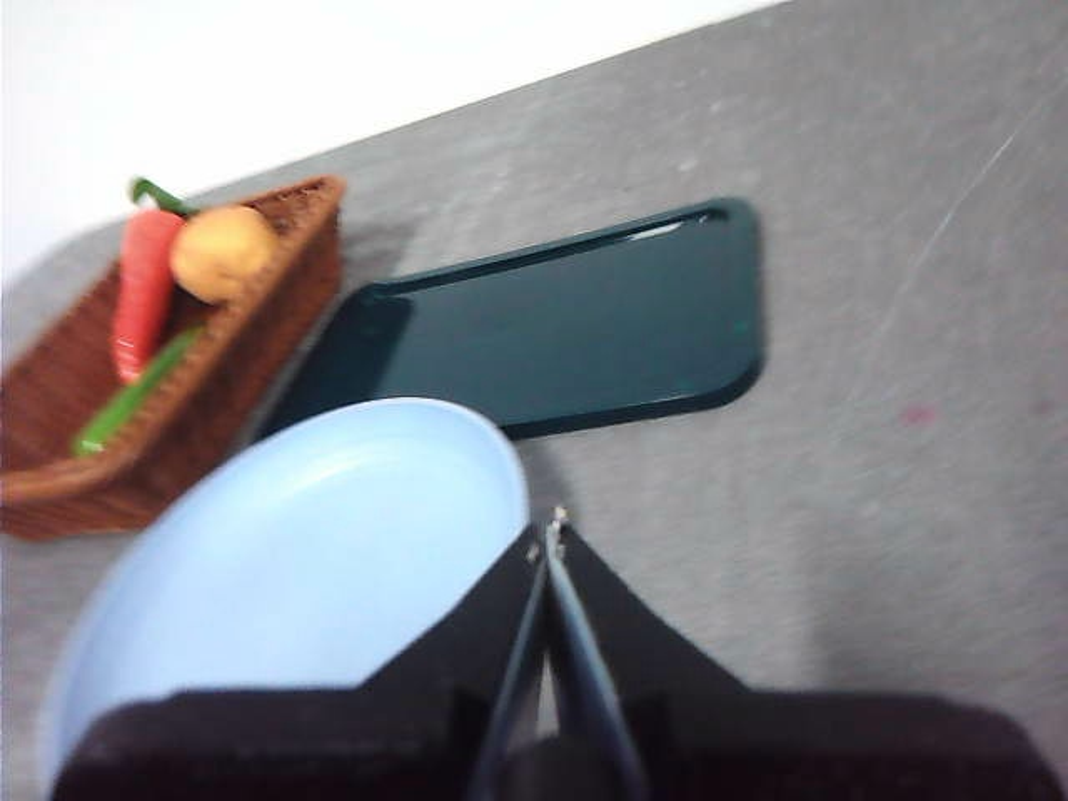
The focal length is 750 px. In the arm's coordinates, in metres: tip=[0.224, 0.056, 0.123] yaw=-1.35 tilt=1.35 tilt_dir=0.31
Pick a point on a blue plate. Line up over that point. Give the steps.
Blue plate: pixel (284, 566)
Going straight down, the gripper lands: below the picture
Error right in the picture ≈ -0.160 m
Error up in the picture ≈ 0.141 m
Picture right, in the arm's axes = (cos(yaw), sin(yaw)) = (cos(-1.35), sin(-1.35)) = (0.219, -0.976)
Picture up, in the arm's axes = (-sin(yaw), cos(yaw)) = (0.976, 0.219)
Move = error right * picture right + error up * picture up = -0.160 * (0.219, -0.976) + 0.141 * (0.976, 0.219) = (0.103, 0.187) m
Target = tip + move = (0.224, 0.056) + (0.103, 0.187) = (0.327, 0.243) m
Length of the move = sqrt(0.103^2 + 0.187^2) = 0.213 m
Already lined up (within 0.02 m)? 0.213 >= 0.02, so no
